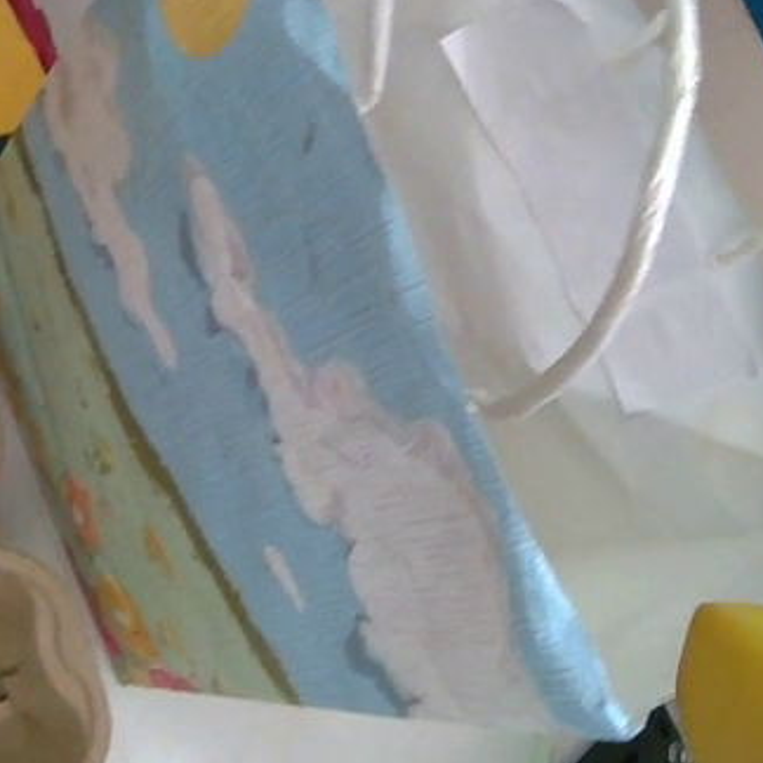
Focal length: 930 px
(1) What's the distance between the gripper's fingertips and the bag at [274, 297], in m?
Solution: 0.129 m
